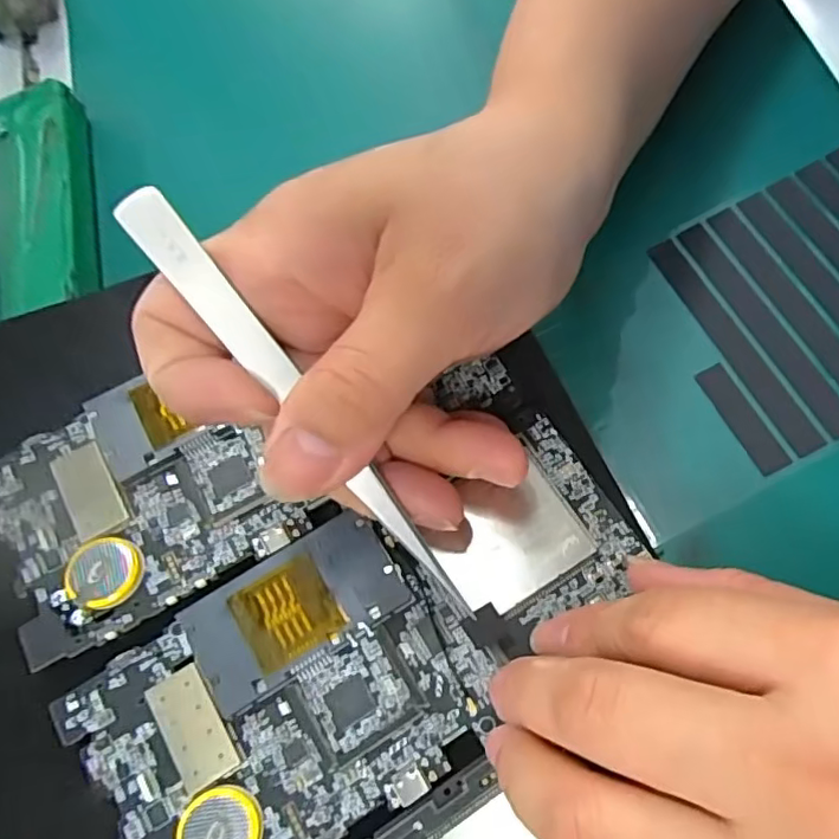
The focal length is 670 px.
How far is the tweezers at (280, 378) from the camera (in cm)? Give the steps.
Edges: (128, 195), (468, 603)
Physical size across the view ≈ 12.6 cm
Size in the image = √((468 - 128)² + (603 - 195)²) = 531 px
Distance from the camera = focal length × physical size / size in the image = 670 × 12.6 / 531 = 15.9 cm
